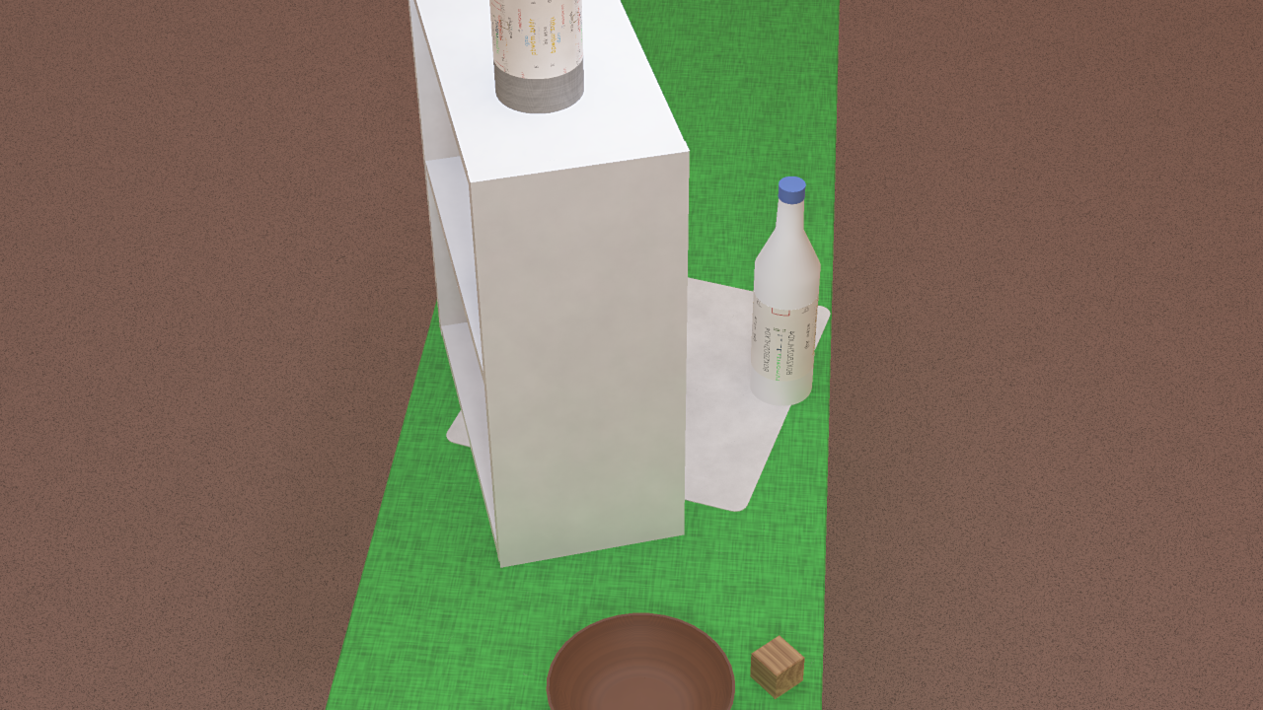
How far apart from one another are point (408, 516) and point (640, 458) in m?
0.298

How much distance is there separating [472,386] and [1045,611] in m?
1.120

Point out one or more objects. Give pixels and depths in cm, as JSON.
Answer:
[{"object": "cube", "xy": [777, 667], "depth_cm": 194.9}]

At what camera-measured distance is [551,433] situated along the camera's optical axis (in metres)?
1.995

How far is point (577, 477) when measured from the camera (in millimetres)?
2046

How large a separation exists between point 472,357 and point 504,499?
1.149ft

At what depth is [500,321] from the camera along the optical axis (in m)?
1.883

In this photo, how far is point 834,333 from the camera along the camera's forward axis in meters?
3.474

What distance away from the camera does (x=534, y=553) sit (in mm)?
2106

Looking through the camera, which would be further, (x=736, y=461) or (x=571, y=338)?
(x=736, y=461)

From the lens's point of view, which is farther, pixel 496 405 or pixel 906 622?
pixel 906 622

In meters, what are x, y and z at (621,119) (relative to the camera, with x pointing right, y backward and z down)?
(-0.010, -1.844, -0.227)

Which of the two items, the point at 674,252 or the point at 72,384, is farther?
the point at 72,384

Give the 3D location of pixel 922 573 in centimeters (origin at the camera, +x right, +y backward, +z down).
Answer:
(46.0, -302.8, 34.6)

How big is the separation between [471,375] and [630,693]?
0.520 m

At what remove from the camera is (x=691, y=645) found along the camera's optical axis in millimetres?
1988

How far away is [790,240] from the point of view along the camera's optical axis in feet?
7.107

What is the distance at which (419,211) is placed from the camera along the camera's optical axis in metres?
3.768
